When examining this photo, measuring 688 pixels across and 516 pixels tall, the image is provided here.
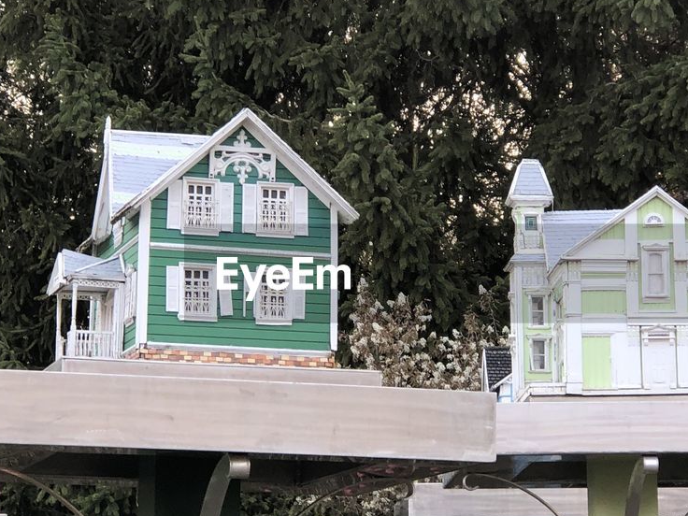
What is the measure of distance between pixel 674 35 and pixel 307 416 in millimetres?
12799

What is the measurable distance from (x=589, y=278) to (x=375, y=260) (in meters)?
7.75

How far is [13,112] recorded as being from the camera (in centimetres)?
1897

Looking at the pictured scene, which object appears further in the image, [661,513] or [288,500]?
[288,500]

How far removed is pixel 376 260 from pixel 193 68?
3607mm

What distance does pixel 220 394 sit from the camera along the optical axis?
20.3 ft

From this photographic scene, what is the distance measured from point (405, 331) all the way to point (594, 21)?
3734 millimetres

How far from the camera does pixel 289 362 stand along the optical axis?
24.3 ft

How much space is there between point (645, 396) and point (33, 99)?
1255cm

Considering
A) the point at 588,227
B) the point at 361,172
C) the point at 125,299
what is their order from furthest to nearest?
1. the point at 361,172
2. the point at 588,227
3. the point at 125,299

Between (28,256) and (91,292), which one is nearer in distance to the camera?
(91,292)

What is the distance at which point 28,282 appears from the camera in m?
17.9

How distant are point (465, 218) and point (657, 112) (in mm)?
2803

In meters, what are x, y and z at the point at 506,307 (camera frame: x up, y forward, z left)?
(-0.52, 17.24, -1.73)

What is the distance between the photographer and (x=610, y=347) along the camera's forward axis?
881 centimetres

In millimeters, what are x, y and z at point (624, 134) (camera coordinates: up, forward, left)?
(1254, 16385, -2844)

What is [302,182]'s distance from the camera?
7.72 metres

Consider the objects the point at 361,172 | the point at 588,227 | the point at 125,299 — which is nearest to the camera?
the point at 125,299

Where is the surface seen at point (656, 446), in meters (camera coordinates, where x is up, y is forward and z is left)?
(-0.97, 8.30, -1.61)

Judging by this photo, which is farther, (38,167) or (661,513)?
(38,167)

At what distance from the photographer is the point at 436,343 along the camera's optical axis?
1701 cm

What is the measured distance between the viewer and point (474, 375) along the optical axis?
52.4ft

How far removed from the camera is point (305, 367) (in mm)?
7303
